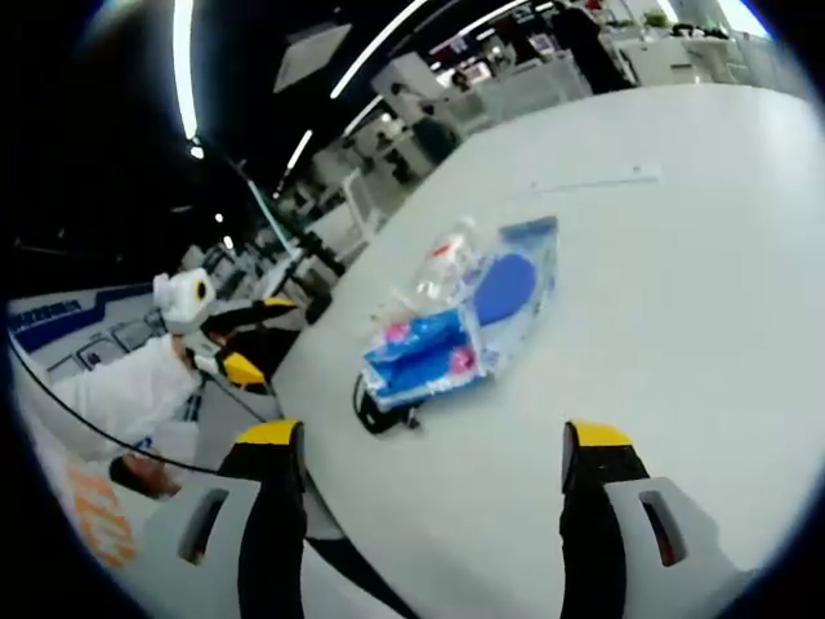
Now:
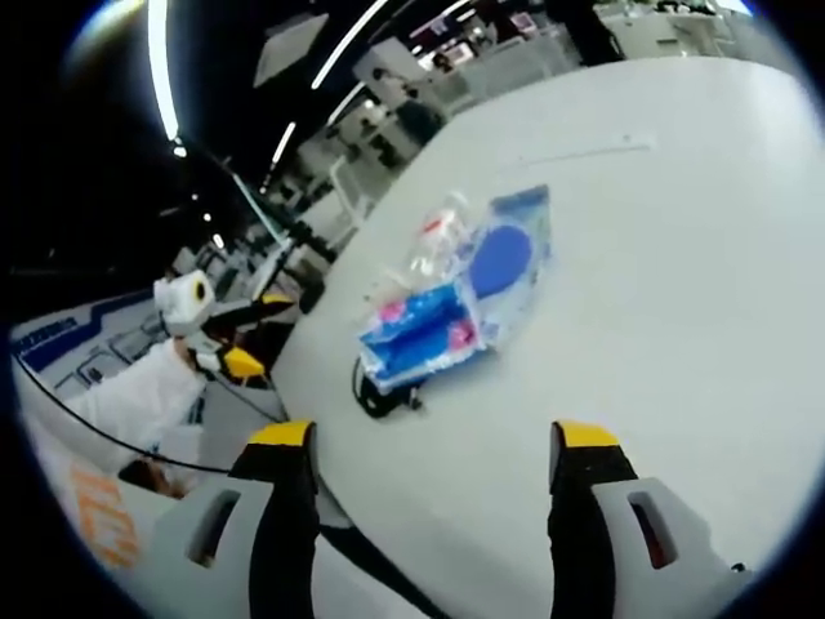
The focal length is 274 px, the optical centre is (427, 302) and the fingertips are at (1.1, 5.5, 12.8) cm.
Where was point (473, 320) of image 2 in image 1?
[475, 347]
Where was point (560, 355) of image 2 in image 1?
[557, 385]
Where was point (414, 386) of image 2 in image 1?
[413, 406]
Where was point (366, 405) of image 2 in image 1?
[366, 421]
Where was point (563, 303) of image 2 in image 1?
[564, 335]
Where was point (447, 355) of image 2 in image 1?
[448, 378]
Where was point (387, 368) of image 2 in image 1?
[388, 386]
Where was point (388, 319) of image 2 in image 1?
[393, 339]
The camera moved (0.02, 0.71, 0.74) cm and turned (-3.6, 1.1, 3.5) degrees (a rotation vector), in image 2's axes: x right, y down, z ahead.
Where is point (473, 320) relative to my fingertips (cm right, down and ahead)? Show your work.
Same point in image 1: (475, 347)
Lens distortion: small
Without the rotation = (475, 347) rotated by (3.6, -1.1, -3.5) degrees = (471, 327)
Parallax in y = 327 - 320 = 7 px, too small to triangulate
Depth: about 24.1 cm
Right of the camera: about 4.2 cm
Down from the camera: about 1.6 cm
From the fingertips = (right, down, depth) - fingertips = (4.2, 1.6, 24.1) - (1.1, 5.5, 12.8) = (3.1, -3.9, 11.3) cm
Between the fingers? no
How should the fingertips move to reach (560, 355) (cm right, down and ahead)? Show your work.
Same point in image 1: (557, 385)
Lens distortion: too large to triangulate
Depth: about 20.2 cm
Right of the camera: about 10.8 cm
Down from the camera: about 4.3 cm
From the fingertips = (right, down, depth) - fingertips = (10.8, 4.3, 20.2) - (1.1, 5.5, 12.8) = (9.7, -1.2, 7.4) cm
Between the fingers? no
